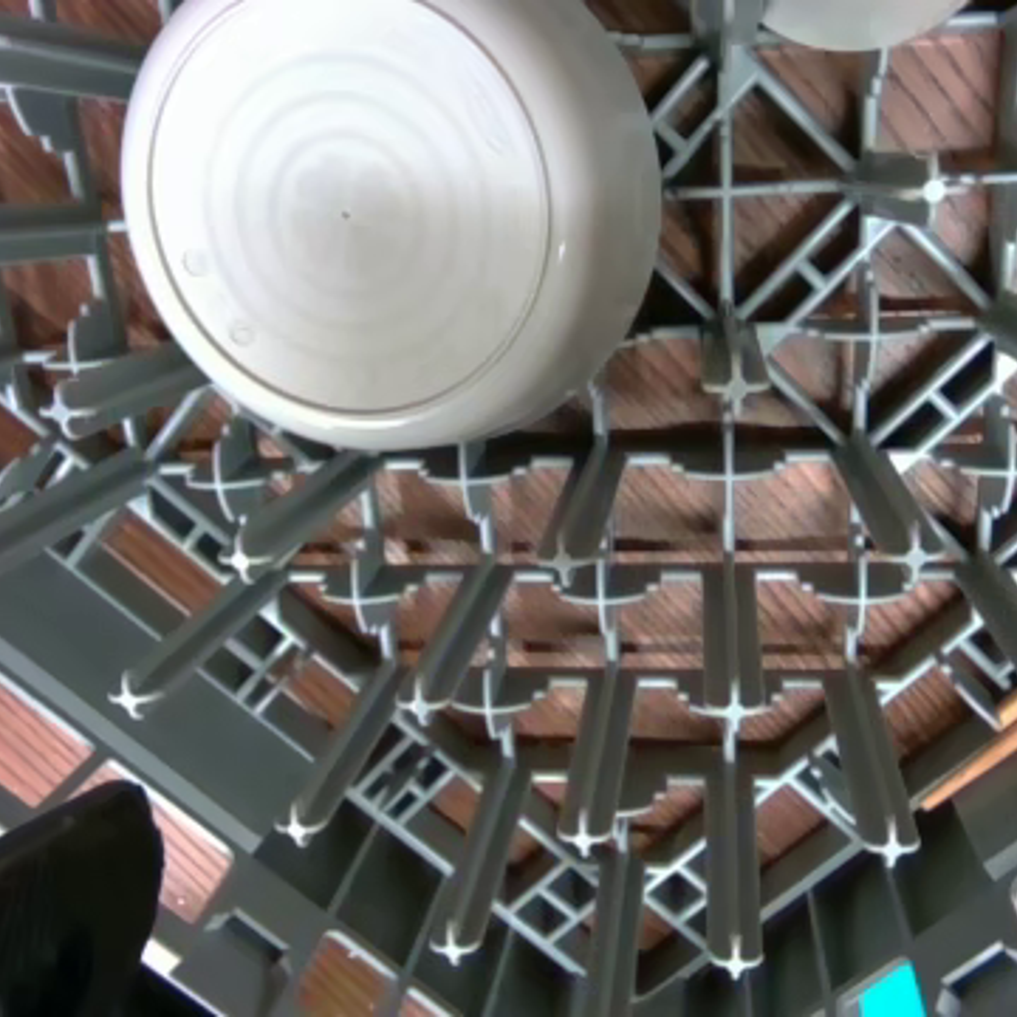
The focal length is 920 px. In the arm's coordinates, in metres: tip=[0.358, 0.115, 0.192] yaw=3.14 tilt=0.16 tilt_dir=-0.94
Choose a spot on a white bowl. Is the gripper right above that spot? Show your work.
White bowl: pixel (394, 173)
Spot straight below the gripper: (660, 420)
Gap right in the picture ≈ -0.049 m
Gap up in the picture ≈ 0.067 m
Picture right, in the arm's axes = (cos(yaw), sin(yaw)) = (cos(3.14), sin(3.14)) = (-1.000, 0.002)
Picture up, in the arm's axes = (-sin(yaw), cos(yaw)) = (-0.002, -1.000)
Move = gap right · picture right + gap up · picture up = -0.049 · (-1.000, 0.002) + 0.067 · (-0.002, -1.000) = (0.049, -0.067) m
Target = tip + move = (0.358, 0.115) + (0.049, -0.067) = (0.407, 0.048) m
Distance to move = √(0.049² + (-0.067)²) = 0.083 m
Lined up (within 0.02 m)? 0.083 ≥ 0.02, so no
